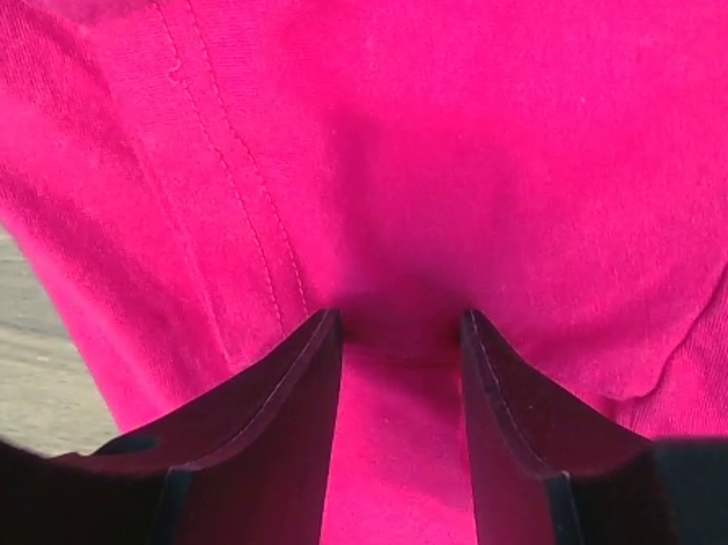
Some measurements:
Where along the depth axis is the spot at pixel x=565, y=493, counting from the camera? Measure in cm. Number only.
4.3
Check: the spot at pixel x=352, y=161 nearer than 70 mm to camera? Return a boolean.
false
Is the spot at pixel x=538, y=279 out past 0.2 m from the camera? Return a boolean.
false
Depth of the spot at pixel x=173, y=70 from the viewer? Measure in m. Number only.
0.135
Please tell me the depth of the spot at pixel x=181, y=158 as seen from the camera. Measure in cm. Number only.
14.3
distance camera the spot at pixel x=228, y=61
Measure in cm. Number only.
13.1
